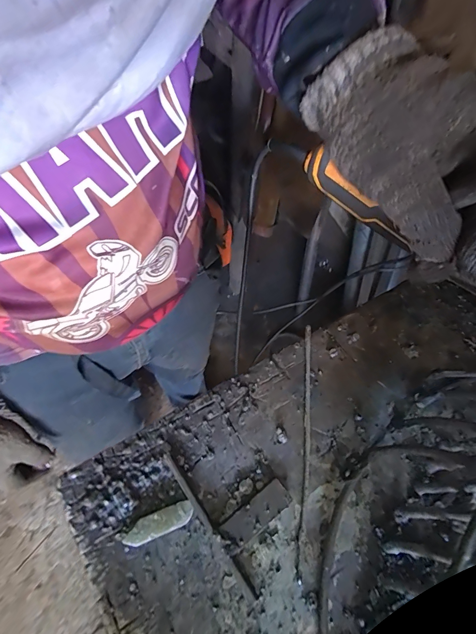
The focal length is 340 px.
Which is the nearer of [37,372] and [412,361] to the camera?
[412,361]

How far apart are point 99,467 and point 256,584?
0.357ft

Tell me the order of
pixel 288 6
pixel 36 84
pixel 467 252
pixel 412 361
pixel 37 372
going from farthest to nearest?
pixel 37 372, pixel 412 361, pixel 288 6, pixel 467 252, pixel 36 84

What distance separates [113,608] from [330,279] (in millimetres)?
1428

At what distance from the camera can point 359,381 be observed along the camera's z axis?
9.77 inches

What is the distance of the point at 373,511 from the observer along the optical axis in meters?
0.207

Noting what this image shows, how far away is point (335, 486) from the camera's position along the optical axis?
0.212 meters

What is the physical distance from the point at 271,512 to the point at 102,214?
0.207 meters

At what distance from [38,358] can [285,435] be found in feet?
1.017

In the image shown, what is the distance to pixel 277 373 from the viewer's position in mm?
246

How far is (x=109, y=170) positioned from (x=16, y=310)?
0.111 meters

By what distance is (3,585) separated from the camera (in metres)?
0.870

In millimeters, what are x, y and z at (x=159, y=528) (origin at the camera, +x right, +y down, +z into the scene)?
(-43, 116, 188)

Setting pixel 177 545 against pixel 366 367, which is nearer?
pixel 177 545

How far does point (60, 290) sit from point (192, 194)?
126 millimetres

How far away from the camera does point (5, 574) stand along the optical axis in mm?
881

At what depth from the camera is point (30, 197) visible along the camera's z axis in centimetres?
19.9

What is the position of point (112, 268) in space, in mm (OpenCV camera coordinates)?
(-86, -33, 237)

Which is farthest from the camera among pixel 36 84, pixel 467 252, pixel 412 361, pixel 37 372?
pixel 37 372

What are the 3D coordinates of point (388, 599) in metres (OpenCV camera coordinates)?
(0.080, 0.150, 0.183)

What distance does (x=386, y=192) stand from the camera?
0.184 meters

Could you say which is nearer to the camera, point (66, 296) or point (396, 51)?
point (396, 51)

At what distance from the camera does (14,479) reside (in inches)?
17.62
